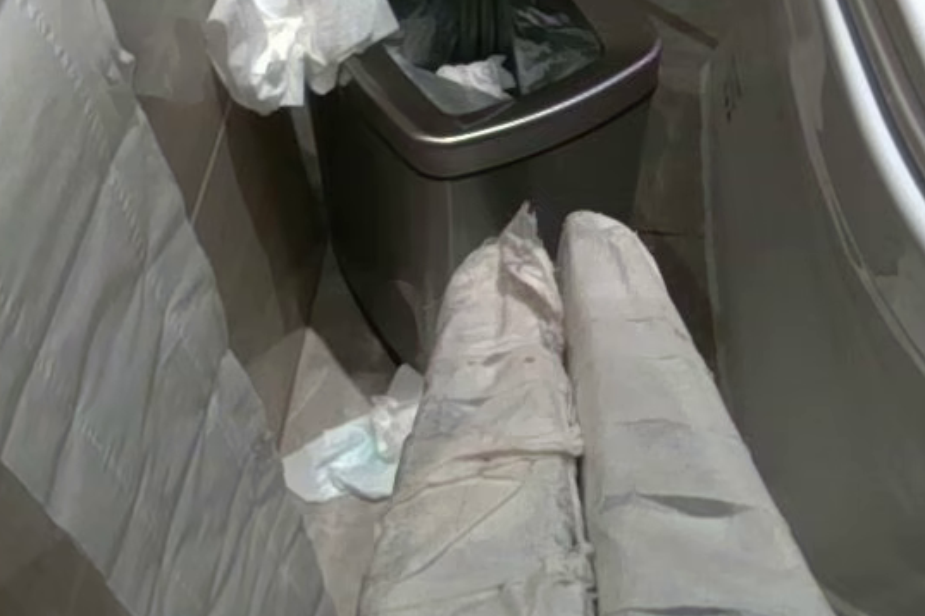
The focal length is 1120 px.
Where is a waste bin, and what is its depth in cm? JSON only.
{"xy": [438, 150], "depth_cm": 65.1}
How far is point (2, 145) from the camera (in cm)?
22.8
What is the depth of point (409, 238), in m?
0.740
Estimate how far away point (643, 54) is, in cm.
67.9
